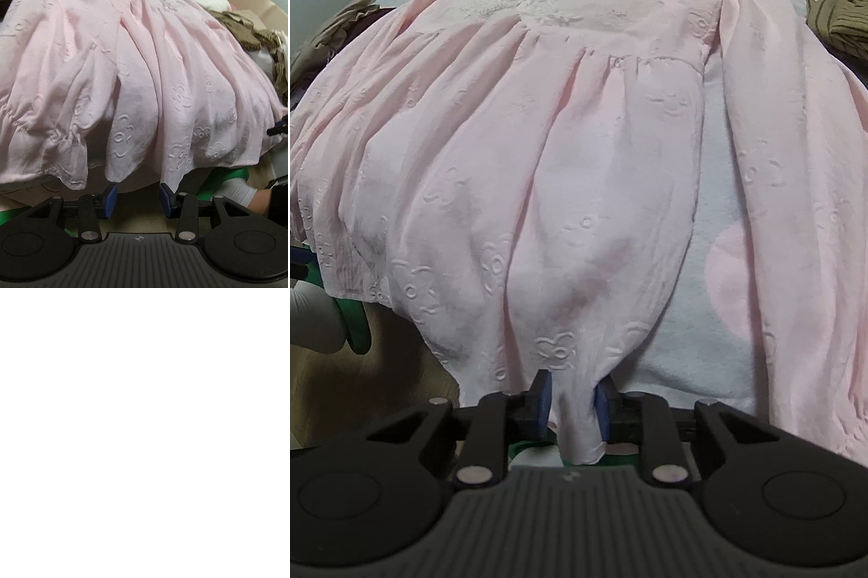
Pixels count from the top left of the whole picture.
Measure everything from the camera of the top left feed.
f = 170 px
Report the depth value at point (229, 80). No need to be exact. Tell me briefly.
245 mm or so.
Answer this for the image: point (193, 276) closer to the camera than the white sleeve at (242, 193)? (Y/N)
Y
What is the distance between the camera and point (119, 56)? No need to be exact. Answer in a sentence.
It's roughly 133 mm from the lens.
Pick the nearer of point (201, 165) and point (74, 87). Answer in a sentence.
Point (74, 87) is in front.
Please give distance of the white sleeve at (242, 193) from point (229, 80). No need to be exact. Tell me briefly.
Approximately 306 mm.
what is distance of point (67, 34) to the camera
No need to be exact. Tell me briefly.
119 mm from the camera.
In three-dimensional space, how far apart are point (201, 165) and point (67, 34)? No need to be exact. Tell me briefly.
About 271 mm.
